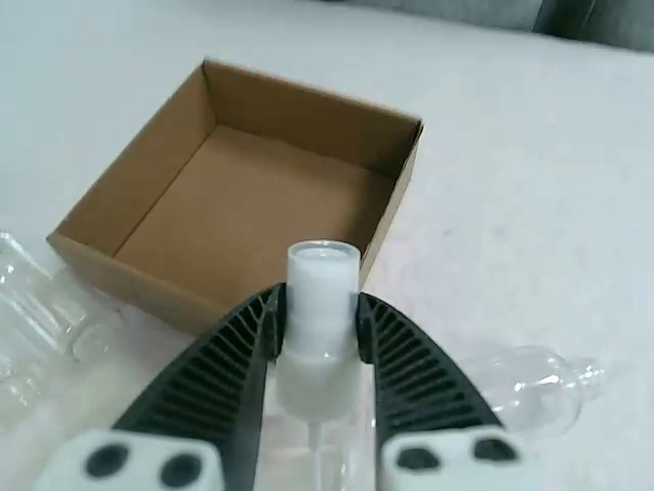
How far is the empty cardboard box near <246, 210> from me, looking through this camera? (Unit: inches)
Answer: 13 in
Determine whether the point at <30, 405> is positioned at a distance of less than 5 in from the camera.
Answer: no
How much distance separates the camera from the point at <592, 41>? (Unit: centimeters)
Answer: 44 cm
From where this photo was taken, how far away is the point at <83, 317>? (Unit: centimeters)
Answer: 28 cm
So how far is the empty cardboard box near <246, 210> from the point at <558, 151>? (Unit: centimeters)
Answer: 25 cm
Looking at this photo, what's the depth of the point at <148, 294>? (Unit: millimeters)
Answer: 258 mm
